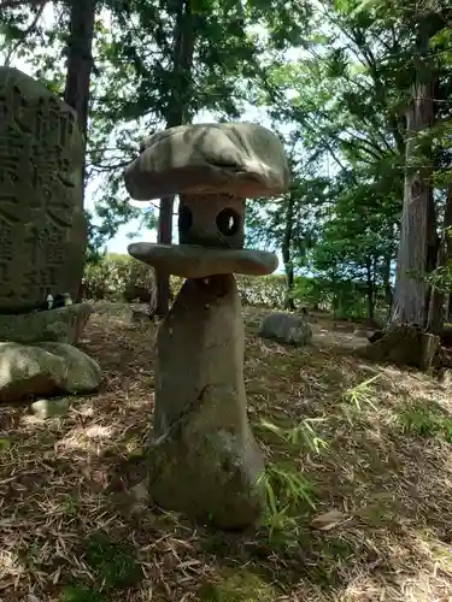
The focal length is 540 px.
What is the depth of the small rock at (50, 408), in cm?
314.1
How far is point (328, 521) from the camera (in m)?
2.668
